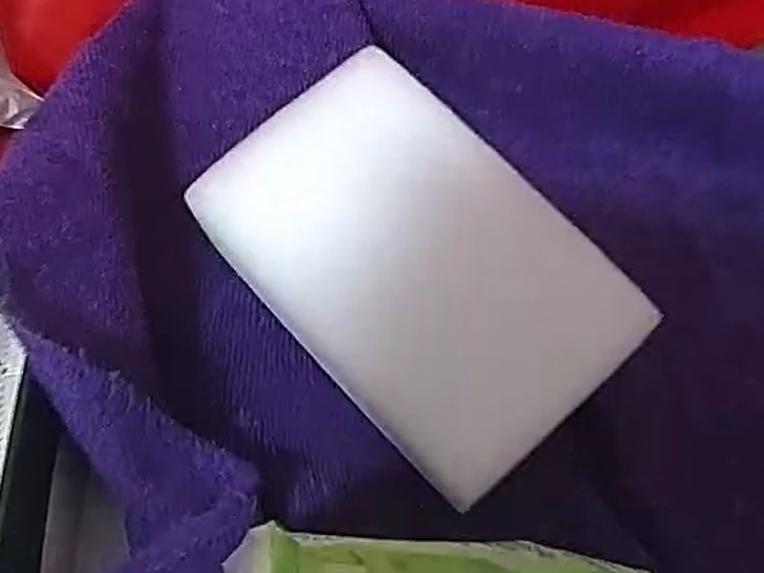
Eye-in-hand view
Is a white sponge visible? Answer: yes
